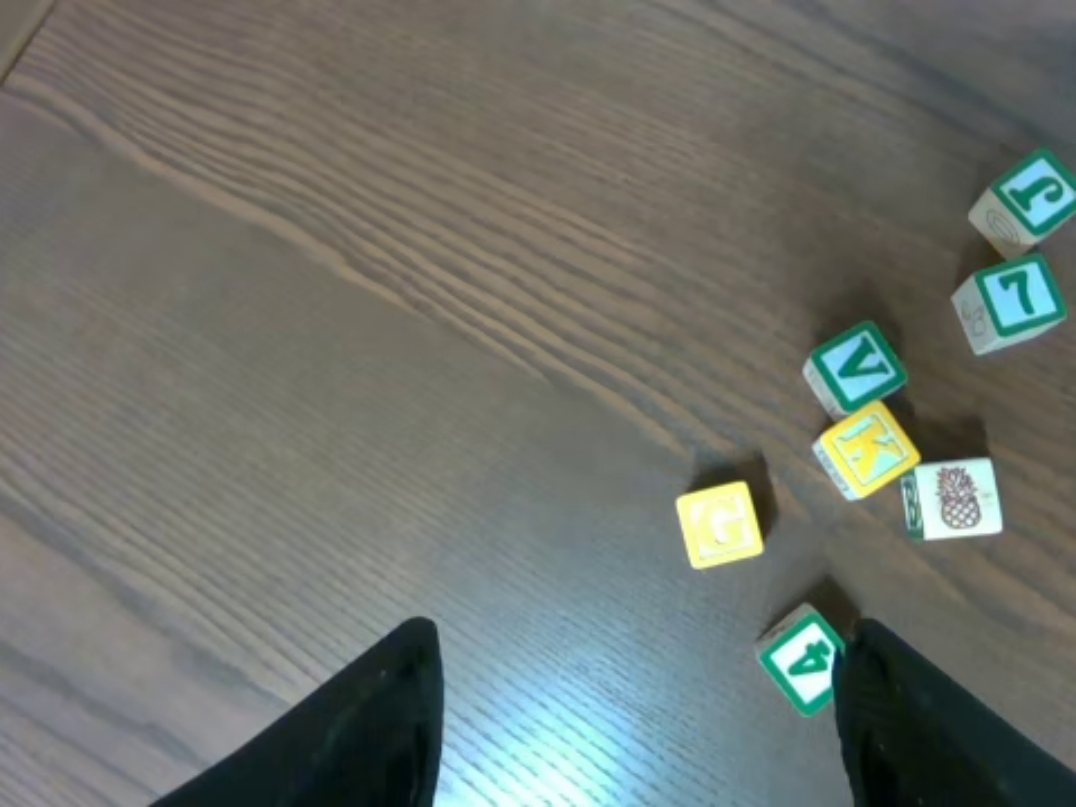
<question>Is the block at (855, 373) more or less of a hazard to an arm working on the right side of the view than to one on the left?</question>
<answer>more</answer>
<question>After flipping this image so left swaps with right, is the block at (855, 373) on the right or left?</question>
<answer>left</answer>
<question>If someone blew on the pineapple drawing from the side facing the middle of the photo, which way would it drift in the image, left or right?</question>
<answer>right</answer>
